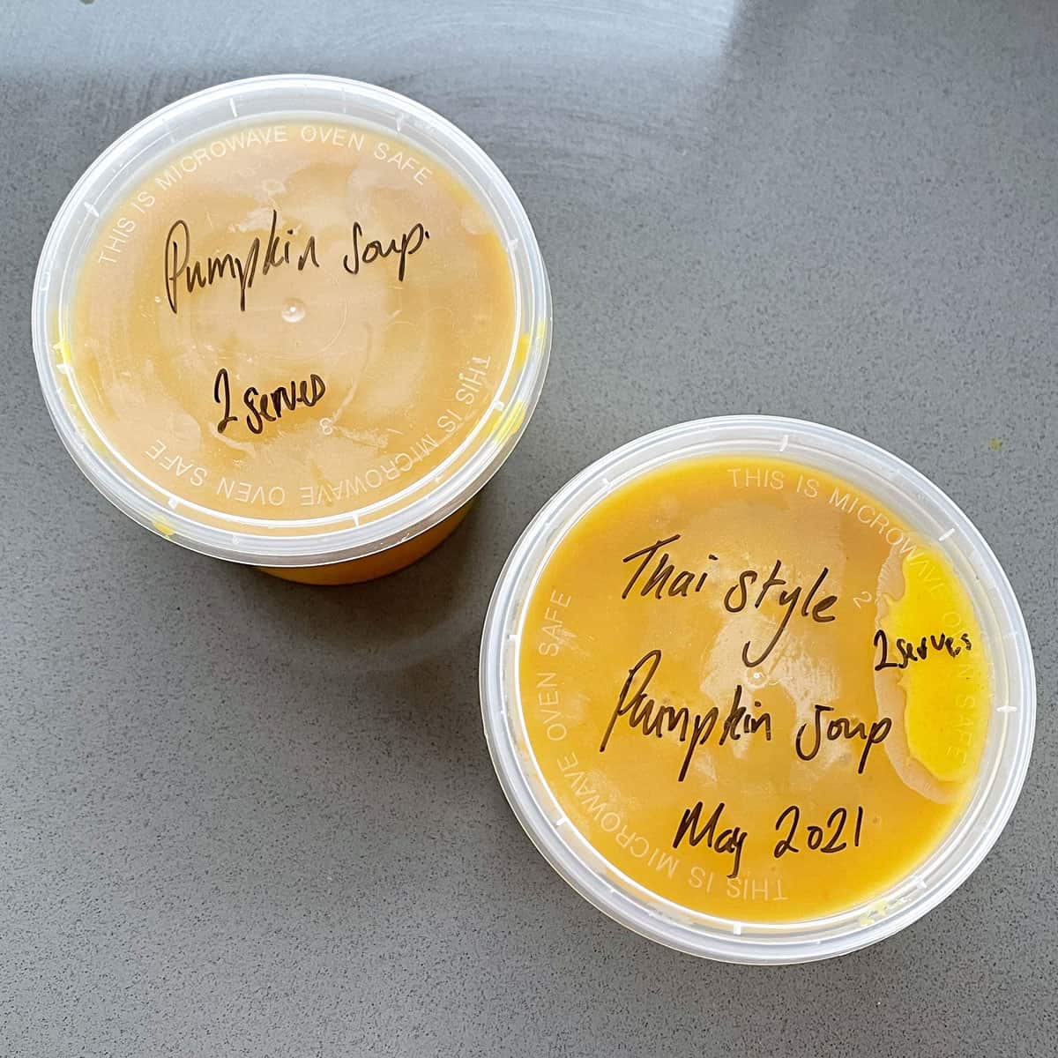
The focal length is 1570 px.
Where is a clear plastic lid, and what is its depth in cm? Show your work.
Pixel: (785, 657)
Edge pixels: (523, 539), (993, 839)
Size in pixels = √((993 - 523)² + (839 - 539)²) = 558 px
Real size ≈ 11.8 cm
Depth = focal length × real size / size in pixels = 1570 × 11.8 / 558 = 33.2 cm
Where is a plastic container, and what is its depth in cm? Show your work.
Pixel: (734, 927)
Edge pixels: (480, 670), (1031, 716)
Size in pixels = √((1031 - 480)² + (716 - 670)²) = 553 px
Real size ≈ 11.7 cm
Depth = focal length × real size / size in pixels = 1570 × 11.7 / 553 = 33.2 cm
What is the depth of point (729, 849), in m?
0.330
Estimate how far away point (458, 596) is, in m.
0.376
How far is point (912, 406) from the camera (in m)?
0.386
